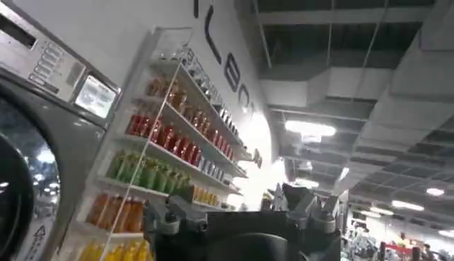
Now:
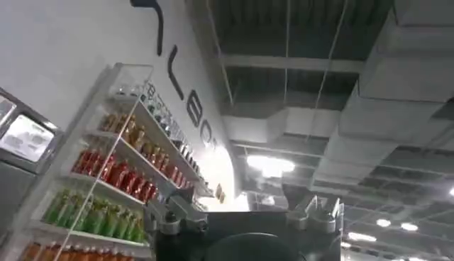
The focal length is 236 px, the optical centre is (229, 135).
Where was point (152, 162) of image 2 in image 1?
[194, 126]
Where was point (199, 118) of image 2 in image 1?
[237, 82]
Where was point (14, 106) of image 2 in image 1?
[84, 67]
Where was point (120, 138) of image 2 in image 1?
[166, 102]
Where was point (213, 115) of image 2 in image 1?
[251, 78]
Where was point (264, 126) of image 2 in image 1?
[304, 89]
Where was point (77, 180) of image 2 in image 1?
[131, 141]
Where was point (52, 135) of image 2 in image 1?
[114, 95]
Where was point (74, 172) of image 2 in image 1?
[128, 134]
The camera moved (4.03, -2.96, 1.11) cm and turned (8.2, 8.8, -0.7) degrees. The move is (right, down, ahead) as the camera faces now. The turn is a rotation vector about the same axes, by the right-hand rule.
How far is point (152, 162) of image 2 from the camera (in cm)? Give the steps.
Match in image 1: (194, 126)
Lens distortion: small
Without the rotation = (194, 126) rotated by (-8.2, -8.8, 0.7) degrees = (155, 160)
Parallax in x = 155 − 152 = 3 px, too small to triangulate
Estimated depth ≈ 218.3 cm
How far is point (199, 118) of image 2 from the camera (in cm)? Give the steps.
Match in image 1: (237, 82)
Lens distortion: small
Without the rotation = (237, 82) rotated by (-8.2, -8.8, 0.7) degrees = (201, 116)
Parallax in x = 201 − 199 = 2 px, too small to triangulate
Estimated depth ≈ 407.2 cm
